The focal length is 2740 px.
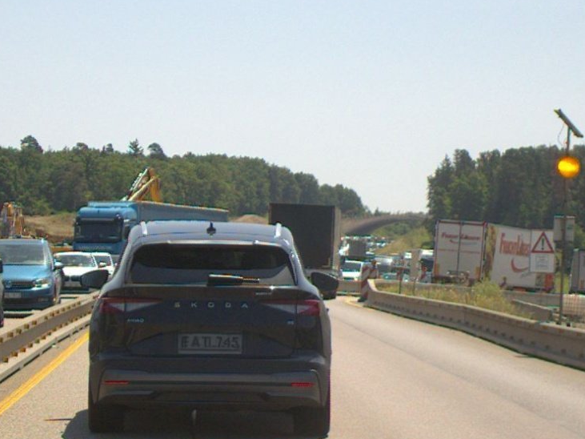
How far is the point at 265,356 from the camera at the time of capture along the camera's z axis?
18914mm

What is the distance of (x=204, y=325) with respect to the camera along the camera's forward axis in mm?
19118

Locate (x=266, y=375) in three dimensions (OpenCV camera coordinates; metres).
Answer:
(-0.18, 1.08, 19.11)

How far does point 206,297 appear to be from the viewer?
1913cm

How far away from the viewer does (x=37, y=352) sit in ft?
101

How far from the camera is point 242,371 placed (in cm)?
1909

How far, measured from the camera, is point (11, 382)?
26.4 meters

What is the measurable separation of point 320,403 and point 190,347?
0.99 meters

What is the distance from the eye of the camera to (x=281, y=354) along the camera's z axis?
63.0 ft

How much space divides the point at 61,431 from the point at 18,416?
187 cm

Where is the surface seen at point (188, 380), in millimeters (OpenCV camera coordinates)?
(-724, 1116, 19056)

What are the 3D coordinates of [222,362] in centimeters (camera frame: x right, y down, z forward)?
(-48, 99, 1911)

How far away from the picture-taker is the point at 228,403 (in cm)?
1916

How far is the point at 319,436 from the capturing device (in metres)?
20.7
